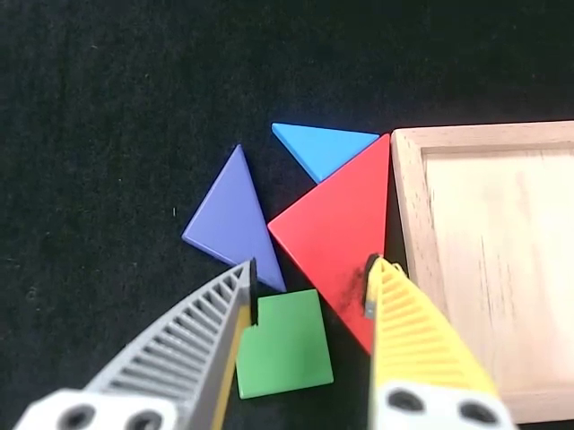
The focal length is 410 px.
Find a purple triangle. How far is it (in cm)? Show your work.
Position in the image: (228, 226)
Edge pixels: (187, 242), (263, 217)
Apparent span = √((263 - 187)² + (242 - 217)²) = 80 px
Actual span ≈ 3.2 cm
Distance from the camera = focal length × actual span / apparent span = 410 × 3.2 / 80 = 16.4 cm
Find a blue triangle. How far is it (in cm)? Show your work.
Position in the image: (321, 150)
Edge pixels: (319, 182), (325, 129)
Apparent span = √((325 - 319)² + (182 - 129)²) = 53 px
Actual span ≈ 2.4 cm
Distance from the camera = focal length × actual span / apparent span = 410 × 2.4 / 53 = 18.6 cm
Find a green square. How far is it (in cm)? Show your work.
Position in the image: (283, 357)
Edge pixels: (270, 296), (287, 390)
Apparent span = √((287 - 270)² + (390 - 296)²) = 96 px
Actual span ≈ 3.4 cm
Distance from the camera = focal length × actual span / apparent span = 410 × 3.4 / 96 = 14.5 cm
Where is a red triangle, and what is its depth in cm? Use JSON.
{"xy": [332, 228], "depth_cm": 16.6}
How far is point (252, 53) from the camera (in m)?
0.196
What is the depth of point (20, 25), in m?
0.200
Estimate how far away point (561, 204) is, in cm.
17.7
